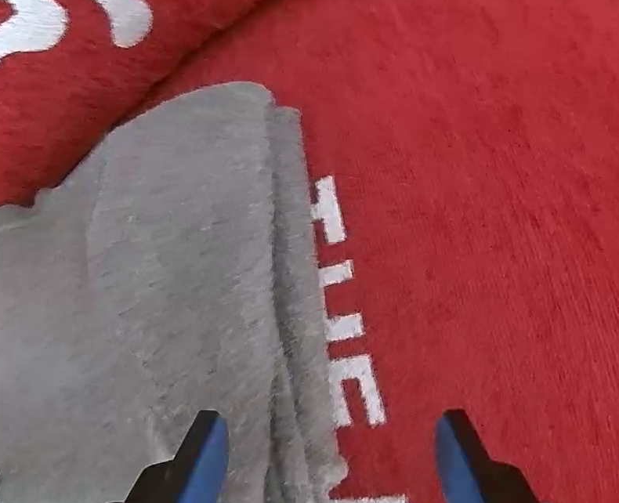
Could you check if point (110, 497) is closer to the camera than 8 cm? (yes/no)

No.

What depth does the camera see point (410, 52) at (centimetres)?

Relative to the camera, point (410, 52) sits at a depth of 19.5 cm.

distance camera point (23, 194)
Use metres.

Looking through the camera, point (23, 194) is about 0.297 m away.

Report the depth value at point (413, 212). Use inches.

The camera sees point (413, 212) at a depth of 6.8 in.

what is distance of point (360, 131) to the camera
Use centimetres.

Point (360, 131) is at a depth of 19.5 cm.

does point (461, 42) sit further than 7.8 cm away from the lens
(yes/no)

Yes.

